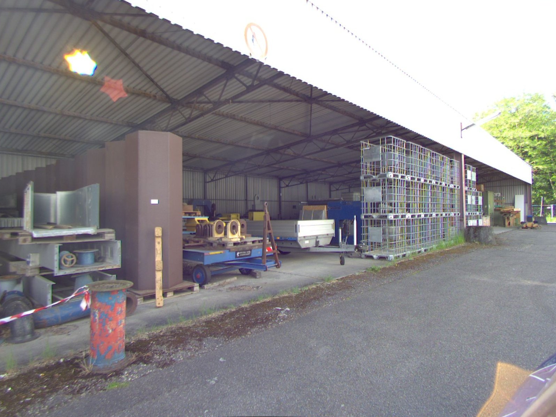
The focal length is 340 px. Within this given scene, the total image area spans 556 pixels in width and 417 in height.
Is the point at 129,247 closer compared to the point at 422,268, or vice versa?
the point at 129,247

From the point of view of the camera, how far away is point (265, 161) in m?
22.2

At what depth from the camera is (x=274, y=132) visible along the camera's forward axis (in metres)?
16.2

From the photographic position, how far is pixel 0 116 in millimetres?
11121

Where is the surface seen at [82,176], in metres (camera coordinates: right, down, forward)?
(-4.32, -0.68, 7.45)

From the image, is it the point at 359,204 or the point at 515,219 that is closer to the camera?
the point at 359,204

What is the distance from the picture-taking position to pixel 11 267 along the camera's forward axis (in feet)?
17.2

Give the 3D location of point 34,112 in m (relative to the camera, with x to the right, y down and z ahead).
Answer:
(-8.10, -3.09, 11.10)

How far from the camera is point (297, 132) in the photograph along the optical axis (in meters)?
16.1

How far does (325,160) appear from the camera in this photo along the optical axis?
78.4 feet

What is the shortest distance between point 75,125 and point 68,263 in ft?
33.3

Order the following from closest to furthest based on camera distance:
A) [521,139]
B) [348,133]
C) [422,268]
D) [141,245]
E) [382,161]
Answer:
1. [141,245]
2. [422,268]
3. [382,161]
4. [348,133]
5. [521,139]

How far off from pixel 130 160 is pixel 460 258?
959 centimetres

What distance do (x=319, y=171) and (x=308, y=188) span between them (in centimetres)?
380

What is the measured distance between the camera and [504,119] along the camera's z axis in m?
46.2

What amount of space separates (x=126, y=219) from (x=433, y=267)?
7.44 metres

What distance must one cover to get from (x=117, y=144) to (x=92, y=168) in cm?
114

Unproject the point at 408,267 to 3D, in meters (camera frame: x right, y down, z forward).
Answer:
(3.30, 1.42, 8.91)

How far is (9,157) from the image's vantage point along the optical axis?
14564 millimetres

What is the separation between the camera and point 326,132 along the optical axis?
1623cm

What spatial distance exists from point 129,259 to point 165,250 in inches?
25.3

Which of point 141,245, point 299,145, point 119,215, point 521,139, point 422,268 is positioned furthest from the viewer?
point 521,139

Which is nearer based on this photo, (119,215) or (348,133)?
(119,215)
